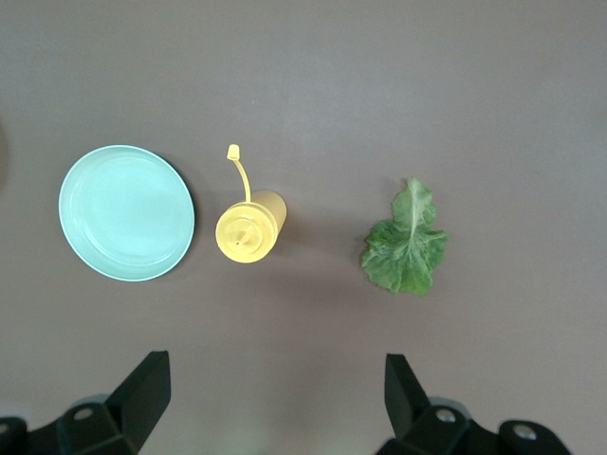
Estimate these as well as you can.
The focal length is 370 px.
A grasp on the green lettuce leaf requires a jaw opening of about 10.6 cm.
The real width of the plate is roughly 19.6 cm.
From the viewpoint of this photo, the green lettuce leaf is 53.6 cm away.
